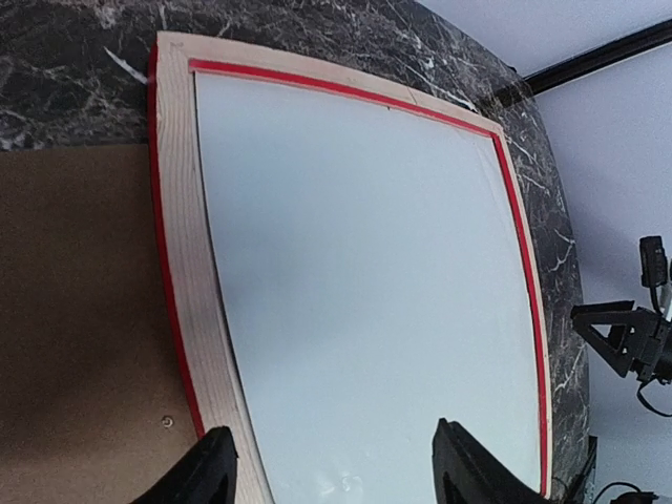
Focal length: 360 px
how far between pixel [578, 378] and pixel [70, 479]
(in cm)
That's roughly 61.1 cm.
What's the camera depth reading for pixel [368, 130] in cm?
22.8 cm from the camera.
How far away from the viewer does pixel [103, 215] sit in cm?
Estimated at 12.4 cm.
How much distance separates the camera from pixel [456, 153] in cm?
About 29.3 cm.
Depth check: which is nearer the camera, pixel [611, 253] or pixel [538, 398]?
Going with pixel [538, 398].
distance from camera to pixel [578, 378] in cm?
44.4 cm or so.
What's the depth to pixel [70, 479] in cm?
Close to 9.4 cm.
